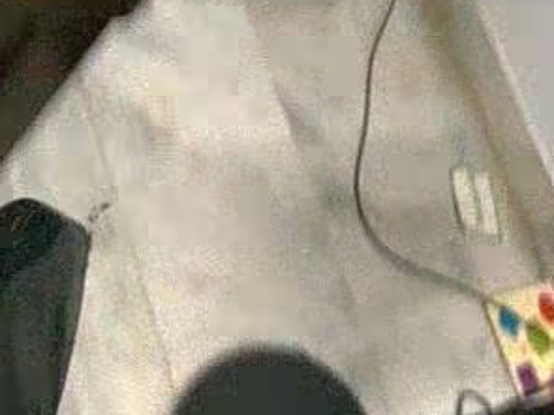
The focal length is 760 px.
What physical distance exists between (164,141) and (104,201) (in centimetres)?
11.3

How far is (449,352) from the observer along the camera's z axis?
103.5 cm

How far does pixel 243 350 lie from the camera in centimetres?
85.0

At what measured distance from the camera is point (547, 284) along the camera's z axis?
1223 millimetres

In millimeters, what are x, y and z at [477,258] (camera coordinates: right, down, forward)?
(302, 76, 1157)

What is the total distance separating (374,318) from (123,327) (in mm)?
342

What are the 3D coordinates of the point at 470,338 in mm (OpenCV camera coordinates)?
(270, 183, 1073)

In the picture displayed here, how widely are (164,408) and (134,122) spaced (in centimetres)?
31.7

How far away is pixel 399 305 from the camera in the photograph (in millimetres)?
1013

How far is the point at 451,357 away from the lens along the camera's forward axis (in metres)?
1.03

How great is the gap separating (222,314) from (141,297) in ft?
0.32

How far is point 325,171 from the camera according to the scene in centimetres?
102.4

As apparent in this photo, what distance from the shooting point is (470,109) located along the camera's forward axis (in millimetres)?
1316

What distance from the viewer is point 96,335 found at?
76.5 centimetres

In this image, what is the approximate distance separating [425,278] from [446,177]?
0.20 metres

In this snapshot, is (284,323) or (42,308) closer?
(42,308)

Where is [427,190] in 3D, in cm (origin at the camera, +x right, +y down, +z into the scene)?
(22.5, -2.5, 115.3)

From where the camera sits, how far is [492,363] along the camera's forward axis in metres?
1.08

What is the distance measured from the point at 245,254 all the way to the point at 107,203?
0.17 m
